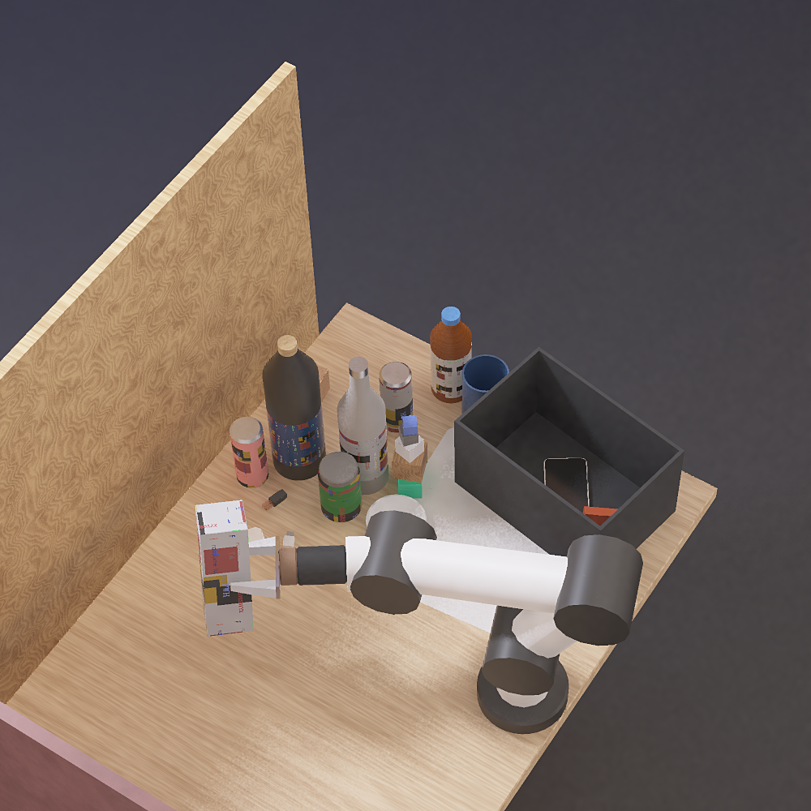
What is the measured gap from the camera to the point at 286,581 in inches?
121.82

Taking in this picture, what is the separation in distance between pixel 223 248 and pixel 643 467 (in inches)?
29.71

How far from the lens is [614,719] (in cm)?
396.0

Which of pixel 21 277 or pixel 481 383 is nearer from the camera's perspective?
pixel 481 383

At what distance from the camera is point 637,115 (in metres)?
4.874

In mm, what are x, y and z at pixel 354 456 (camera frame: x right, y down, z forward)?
(-82, 82, 3351)

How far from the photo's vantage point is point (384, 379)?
3403mm

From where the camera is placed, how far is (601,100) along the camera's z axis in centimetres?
490.5

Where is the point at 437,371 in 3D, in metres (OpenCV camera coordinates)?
(0.053, -0.055, 3.482)

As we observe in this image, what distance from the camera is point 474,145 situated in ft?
15.843

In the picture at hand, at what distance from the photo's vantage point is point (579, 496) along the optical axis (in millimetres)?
3409

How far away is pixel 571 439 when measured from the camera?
3.486 meters

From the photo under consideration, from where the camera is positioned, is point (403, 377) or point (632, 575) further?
point (403, 377)

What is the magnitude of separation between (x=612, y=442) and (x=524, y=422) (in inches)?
6.96

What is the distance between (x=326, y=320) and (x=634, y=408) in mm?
689

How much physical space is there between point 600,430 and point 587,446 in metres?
0.072

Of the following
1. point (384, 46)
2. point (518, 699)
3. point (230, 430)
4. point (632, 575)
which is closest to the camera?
point (632, 575)
